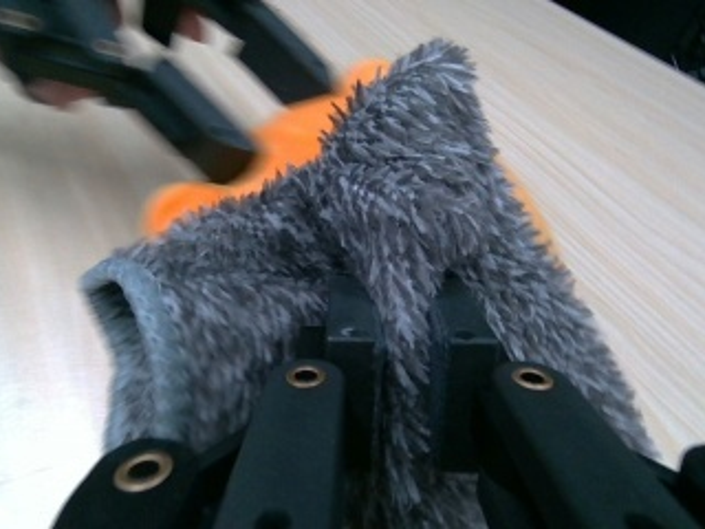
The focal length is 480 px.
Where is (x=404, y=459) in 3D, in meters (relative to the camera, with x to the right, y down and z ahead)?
(0.009, 0.033, 0.080)

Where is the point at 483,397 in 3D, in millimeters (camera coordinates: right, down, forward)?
(19, 20, 70)

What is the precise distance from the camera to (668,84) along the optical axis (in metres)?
0.431

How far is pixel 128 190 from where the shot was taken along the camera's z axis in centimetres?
25.2

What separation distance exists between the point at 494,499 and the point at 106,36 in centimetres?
14.1

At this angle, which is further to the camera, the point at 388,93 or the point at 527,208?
the point at 527,208

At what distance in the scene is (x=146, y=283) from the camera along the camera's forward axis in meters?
0.087

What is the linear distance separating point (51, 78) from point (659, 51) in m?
1.708

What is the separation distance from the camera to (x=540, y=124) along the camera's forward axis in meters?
0.353

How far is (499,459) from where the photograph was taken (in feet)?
0.216

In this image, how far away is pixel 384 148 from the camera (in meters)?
0.089

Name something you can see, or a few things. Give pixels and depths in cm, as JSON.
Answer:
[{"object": "grey cloth", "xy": [395, 221], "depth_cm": 8.4}]

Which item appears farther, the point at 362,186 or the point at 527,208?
the point at 527,208

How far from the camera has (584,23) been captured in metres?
0.506

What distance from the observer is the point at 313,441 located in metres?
0.055

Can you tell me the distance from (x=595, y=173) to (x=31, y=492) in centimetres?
34.4

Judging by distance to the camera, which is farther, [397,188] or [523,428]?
[397,188]
